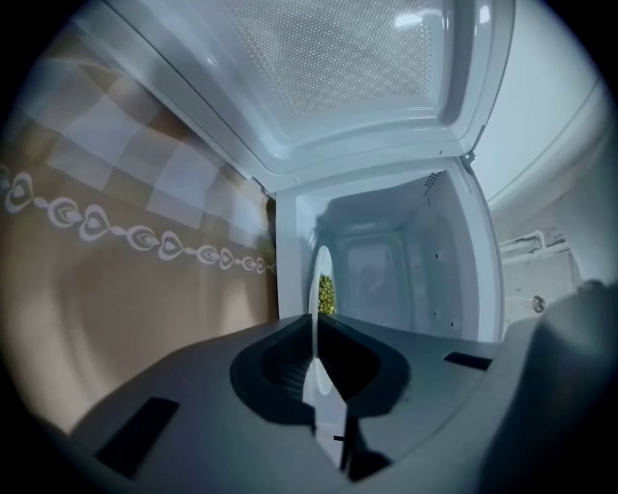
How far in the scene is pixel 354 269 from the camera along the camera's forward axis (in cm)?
30.6

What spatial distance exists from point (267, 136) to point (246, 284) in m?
0.130

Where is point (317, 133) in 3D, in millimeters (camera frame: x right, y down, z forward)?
(6, -96, 106)

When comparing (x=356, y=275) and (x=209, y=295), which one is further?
(x=356, y=275)

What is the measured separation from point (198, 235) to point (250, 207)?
0.065 meters

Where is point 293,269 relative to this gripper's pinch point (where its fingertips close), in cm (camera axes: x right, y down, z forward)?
(-2.6, -2.9, 3.7)

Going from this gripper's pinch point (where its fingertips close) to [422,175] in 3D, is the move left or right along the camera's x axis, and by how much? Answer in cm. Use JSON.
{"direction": "right", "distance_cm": 12.0}

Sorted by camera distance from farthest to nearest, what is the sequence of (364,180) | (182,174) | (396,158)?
(364,180)
(396,158)
(182,174)

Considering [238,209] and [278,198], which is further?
[278,198]

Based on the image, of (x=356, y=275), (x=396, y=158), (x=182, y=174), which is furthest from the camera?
(x=356, y=275)

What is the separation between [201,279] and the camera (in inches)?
3.30

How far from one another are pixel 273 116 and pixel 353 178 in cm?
10.3

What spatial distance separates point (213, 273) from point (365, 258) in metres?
0.284

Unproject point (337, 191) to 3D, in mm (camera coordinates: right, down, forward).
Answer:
(33, -67, 172)

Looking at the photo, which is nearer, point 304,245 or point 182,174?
point 182,174

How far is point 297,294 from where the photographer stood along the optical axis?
0.463ft

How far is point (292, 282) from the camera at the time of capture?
0.475ft

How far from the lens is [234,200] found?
121mm

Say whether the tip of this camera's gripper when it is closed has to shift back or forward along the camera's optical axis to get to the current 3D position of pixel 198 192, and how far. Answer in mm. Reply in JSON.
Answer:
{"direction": "back", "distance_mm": 23}

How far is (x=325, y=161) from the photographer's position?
0.134 metres

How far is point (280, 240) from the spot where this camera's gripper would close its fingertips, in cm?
8.5

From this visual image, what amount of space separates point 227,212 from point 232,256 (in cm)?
3.7

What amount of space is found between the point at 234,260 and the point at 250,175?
0.089m

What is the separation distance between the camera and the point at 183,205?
0.250 feet

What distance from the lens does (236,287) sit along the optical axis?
11.2 cm

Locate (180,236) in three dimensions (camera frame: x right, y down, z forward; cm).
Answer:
(-8.2, -0.6, 7.3)

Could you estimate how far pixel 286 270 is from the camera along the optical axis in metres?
0.148
